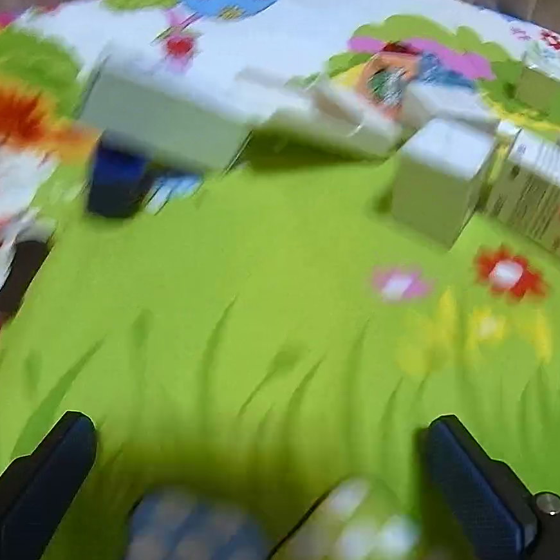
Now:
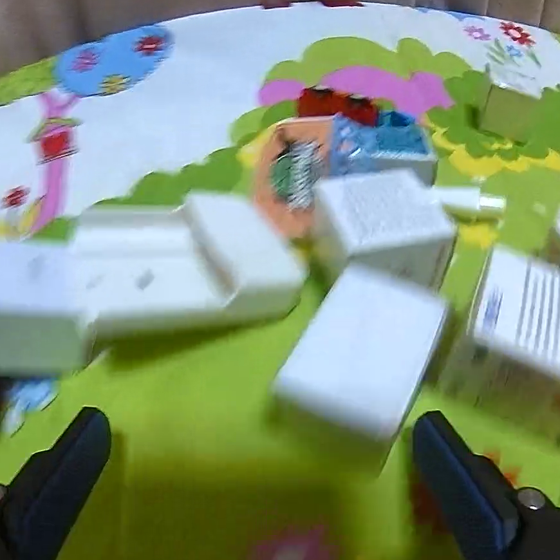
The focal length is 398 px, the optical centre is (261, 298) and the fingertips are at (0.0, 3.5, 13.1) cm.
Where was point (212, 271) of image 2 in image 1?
[338, 118]
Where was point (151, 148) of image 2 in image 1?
[262, 62]
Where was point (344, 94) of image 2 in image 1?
[417, 51]
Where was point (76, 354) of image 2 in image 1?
[230, 155]
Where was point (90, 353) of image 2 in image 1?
[235, 161]
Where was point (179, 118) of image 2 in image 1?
[286, 47]
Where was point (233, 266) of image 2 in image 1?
[357, 112]
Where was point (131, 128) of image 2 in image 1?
[246, 45]
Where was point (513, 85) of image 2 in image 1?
[543, 69]
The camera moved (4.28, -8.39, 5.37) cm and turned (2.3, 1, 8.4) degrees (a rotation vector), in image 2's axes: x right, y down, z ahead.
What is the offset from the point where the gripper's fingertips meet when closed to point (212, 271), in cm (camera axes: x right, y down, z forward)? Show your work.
In image 1: (338, 118)
Lens distortion: too large to triangulate
Estimated depth ≈ 14.4 cm
Right of the camera = (x − centre x) × depth / focal length = (212 − 261) × 14.4 / 398 = -1.8 cm
Down from the camera = (y − centre y) × depth / focal length = (271 − 298) × 14.4 / 398 = -1.0 cm
Offset = (right, down, depth) − fingertips = (-1.8, -1.0, 14.4) − (0.0, 3.5, 13.1) = (-1.8, -4.5, 1.3) cm
Between the fingers? no
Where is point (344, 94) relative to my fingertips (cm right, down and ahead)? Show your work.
In image 1: (417, 51)
Lens distortion: too large to triangulate
Estimated depth ≈ 21.3 cm
Right of the camera ≈ 5.0 cm
Down from the camera ≈ -12.2 cm
Offset = (right, down, depth) − fingertips = (5.0, -12.2, 21.3) − (0.0, 3.5, 13.1) = (5.0, -15.7, 8.2) cm
Between the fingers? no
